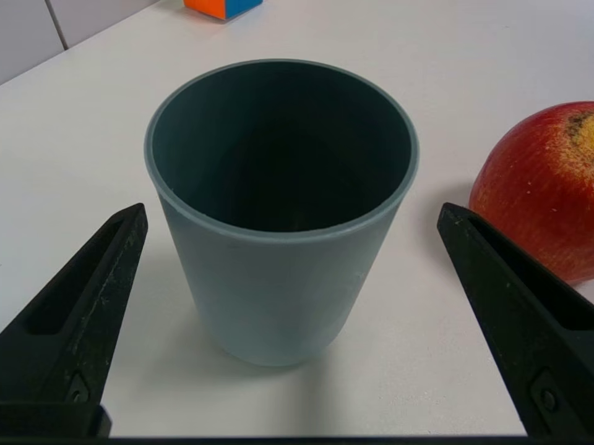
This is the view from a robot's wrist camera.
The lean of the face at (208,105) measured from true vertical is 3°.
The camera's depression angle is 52°.
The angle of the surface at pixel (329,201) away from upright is 1°.
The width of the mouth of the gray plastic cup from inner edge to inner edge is 6.4 cm.
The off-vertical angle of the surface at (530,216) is 7°.
